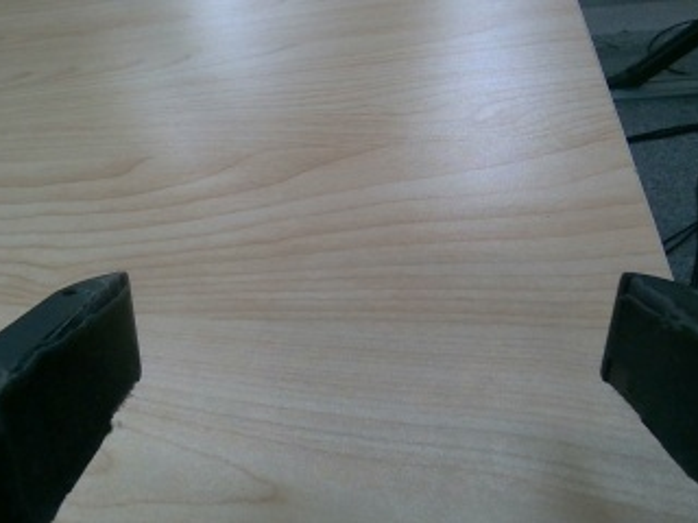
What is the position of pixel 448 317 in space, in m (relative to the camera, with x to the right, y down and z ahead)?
(0.029, 0.016, 0.142)

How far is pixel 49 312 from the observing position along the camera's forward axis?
2.82 inches

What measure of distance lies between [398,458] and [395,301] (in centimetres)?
4.7

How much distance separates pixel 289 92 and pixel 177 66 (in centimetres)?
8.6

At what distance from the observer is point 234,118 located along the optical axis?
0.747ft

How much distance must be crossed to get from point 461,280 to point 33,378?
0.118 meters

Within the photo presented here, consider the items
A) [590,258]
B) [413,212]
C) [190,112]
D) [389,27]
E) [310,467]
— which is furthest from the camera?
[389,27]

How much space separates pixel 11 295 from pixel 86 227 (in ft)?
0.124

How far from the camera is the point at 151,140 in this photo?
22.7 cm

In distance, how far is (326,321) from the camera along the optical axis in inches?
5.80

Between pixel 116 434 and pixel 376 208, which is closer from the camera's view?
pixel 116 434

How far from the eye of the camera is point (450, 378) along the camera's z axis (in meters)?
0.130

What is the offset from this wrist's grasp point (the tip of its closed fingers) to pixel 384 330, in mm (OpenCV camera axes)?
(6, 14, 30)

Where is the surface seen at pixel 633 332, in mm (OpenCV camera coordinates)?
(47, 12, 81)

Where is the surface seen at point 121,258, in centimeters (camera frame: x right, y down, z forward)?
(-8.8, -0.1, 17.8)

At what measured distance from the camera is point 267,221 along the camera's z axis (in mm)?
179

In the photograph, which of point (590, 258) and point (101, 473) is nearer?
point (101, 473)

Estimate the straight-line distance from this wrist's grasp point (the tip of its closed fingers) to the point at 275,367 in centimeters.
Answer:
4.5

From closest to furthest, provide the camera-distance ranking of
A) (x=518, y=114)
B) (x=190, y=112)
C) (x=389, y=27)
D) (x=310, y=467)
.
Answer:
(x=310, y=467), (x=518, y=114), (x=190, y=112), (x=389, y=27)

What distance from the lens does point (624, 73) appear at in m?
1.518

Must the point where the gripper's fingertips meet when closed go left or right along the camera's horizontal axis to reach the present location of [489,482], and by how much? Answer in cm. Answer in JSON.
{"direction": "right", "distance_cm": 2.9}

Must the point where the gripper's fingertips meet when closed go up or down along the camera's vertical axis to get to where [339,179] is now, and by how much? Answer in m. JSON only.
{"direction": "up", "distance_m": 0.039}

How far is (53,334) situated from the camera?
0.066m

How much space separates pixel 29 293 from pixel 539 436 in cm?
18.0

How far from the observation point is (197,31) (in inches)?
11.93

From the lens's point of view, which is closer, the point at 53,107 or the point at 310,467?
the point at 310,467
